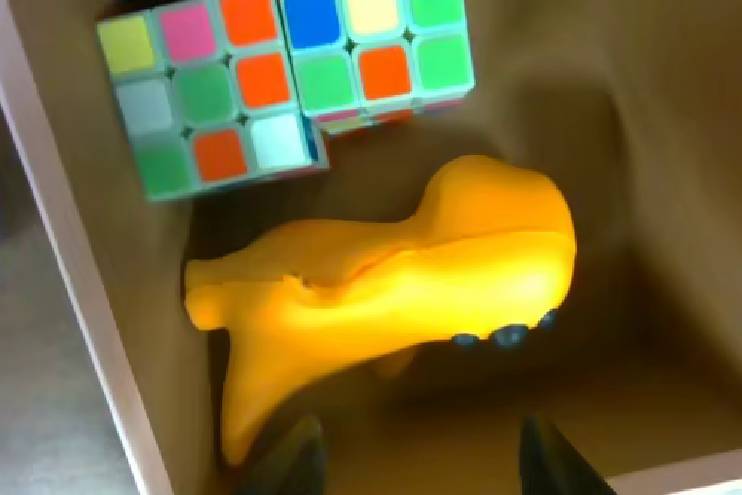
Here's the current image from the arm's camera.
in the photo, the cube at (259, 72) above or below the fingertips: above
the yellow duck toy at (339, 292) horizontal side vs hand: left
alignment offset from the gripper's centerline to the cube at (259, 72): left 48 mm, then up 64 mm
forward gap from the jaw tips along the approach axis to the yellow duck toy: 65 mm
